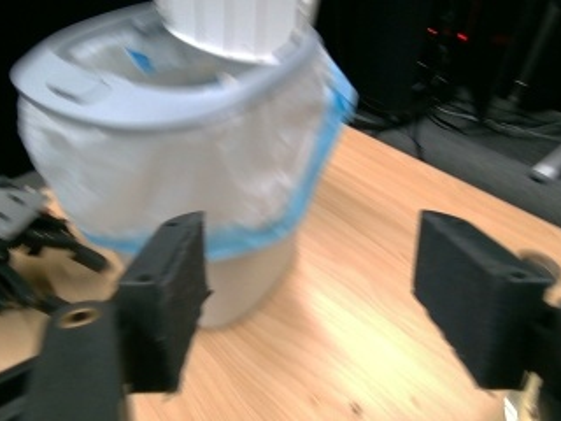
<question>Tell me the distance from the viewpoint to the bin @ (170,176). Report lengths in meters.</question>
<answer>0.230</answer>
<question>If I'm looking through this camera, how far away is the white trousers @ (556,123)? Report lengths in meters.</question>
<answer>Not in the image</answer>
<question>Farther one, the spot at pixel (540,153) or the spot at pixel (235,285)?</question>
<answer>spot at pixel (540,153)</answer>
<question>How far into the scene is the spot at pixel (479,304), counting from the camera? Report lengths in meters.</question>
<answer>0.072</answer>
